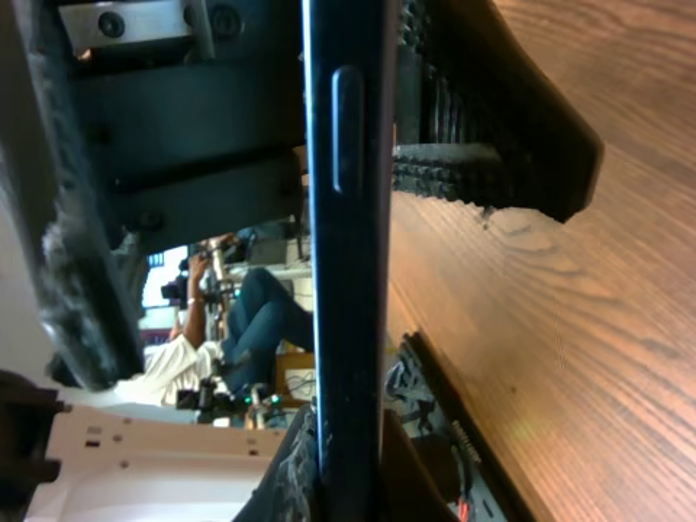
Input: Estimate depth: pixel (279,84). Tell me briefly.
Output: The camera is 0.134 m from pixel (279,84).
Input: Has pixel (403,469) got more than 0.05 m of space between it and the camera?
Output: Yes
Input: How far back from the lens is pixel (487,199)? Tell me briefly.
Output: 0.109 m, roughly.
Input: Determine whether pixel (437,419) or pixel (628,440) is closer to the camera. Tell me briefly.
Output: That would be pixel (628,440).
Input: Checking: how far is pixel (682,71) from pixel (403,469)? Tell me briefly.
Output: Around 0.290 m.
